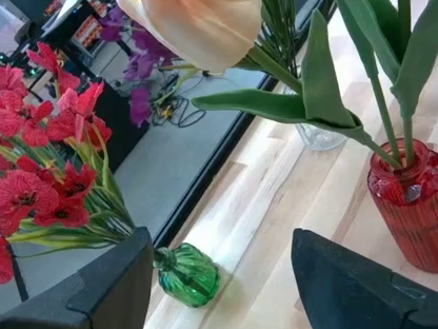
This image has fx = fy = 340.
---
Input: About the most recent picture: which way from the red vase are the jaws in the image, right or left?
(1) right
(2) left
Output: 2
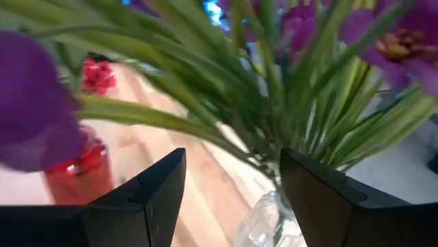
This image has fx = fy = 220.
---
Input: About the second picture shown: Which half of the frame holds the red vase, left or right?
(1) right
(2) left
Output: 2
